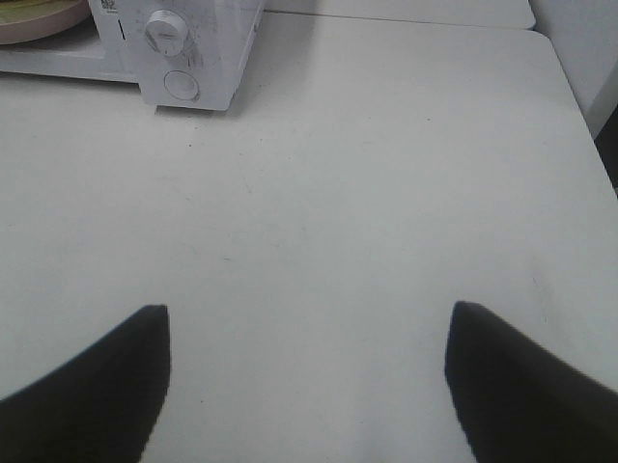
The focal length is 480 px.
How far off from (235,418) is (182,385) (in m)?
0.046

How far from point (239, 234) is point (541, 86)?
0.425 m

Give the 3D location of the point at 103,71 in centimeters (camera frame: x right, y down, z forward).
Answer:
(-22.0, -15.1, 52.2)

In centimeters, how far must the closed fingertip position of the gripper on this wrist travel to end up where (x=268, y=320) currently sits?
27.3

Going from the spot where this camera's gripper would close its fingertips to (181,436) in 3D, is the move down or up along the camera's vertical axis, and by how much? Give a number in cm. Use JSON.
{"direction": "down", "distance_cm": 12.1}

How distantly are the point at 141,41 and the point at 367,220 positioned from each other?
27.7cm

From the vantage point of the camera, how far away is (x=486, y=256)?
43.3 cm

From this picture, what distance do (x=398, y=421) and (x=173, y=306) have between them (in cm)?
19.3

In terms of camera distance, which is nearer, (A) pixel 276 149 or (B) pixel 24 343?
(B) pixel 24 343

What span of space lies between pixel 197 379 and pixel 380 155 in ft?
0.947

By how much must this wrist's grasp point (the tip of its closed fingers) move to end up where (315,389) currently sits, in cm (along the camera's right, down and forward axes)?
(0.4, 9.8, 23.2)

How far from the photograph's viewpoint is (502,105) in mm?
574

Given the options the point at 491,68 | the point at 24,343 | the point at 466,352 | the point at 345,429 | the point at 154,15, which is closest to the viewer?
the point at 466,352

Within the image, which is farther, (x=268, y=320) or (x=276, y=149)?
(x=276, y=149)

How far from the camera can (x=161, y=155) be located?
0.501 metres

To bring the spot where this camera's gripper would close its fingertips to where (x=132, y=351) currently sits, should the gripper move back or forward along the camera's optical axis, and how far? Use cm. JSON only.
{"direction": "back", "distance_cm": 2.6}

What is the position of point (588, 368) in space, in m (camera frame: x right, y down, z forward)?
(0.212, 0.119, 0.369)

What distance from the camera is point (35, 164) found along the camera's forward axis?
0.488m

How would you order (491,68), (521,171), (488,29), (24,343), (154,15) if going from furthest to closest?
(488,29) > (491,68) > (521,171) > (154,15) > (24,343)

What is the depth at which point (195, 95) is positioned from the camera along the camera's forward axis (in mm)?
510

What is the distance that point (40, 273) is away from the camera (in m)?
0.408

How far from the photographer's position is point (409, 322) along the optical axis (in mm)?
388

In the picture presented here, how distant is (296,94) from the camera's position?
0.574 m

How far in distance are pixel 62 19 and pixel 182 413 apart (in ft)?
1.443

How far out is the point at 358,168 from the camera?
1.635 feet

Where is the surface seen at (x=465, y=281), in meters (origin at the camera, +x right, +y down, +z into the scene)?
(0.135, 0.059, 0.415)

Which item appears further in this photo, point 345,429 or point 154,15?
point 154,15
